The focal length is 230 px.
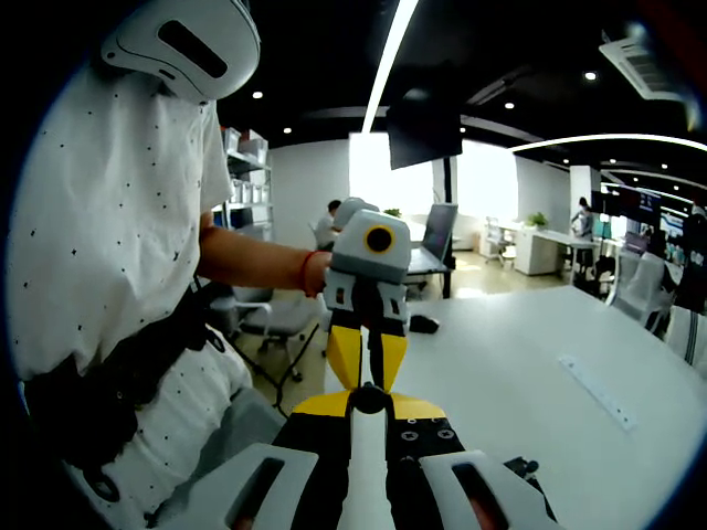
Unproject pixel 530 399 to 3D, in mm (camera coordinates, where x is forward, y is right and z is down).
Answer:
(340, 334, 237)

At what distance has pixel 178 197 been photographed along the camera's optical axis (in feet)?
0.510

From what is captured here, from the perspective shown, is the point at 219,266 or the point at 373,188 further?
the point at 373,188

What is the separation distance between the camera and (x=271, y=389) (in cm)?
130.6

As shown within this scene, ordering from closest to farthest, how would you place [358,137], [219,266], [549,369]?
[219,266], [549,369], [358,137]

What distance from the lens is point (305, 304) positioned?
1.641m

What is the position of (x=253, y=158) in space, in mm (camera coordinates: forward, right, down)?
(2208, -1276, -1416)

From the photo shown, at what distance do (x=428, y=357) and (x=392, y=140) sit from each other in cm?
103.2

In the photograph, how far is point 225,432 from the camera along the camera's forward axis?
19.5 centimetres

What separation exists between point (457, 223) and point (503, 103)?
2702mm

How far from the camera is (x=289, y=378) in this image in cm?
143.5

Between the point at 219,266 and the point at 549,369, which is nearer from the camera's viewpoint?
the point at 219,266

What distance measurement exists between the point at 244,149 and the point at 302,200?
6.660ft

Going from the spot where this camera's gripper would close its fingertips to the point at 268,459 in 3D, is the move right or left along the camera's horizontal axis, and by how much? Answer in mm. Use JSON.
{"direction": "left", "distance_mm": 33}

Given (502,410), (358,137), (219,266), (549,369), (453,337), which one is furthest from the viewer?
(358,137)

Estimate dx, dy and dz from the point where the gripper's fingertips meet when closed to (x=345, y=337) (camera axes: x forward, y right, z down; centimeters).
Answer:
(6.4, -2.0, -1.6)

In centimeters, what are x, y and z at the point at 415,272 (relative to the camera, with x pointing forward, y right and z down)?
(84.0, 18.7, -3.4)

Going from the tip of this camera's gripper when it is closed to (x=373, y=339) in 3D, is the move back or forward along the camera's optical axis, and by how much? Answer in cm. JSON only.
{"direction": "forward", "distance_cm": 8.0}

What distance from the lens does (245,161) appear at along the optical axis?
6.809 feet

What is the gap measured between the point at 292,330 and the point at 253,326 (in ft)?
0.859

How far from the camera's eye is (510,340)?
1.779 ft

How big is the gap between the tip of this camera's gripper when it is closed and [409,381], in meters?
0.366

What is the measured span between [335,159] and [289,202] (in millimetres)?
1190

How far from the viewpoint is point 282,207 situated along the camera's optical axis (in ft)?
13.632

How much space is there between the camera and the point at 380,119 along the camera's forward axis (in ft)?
11.798

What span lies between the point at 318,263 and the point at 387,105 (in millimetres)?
3859
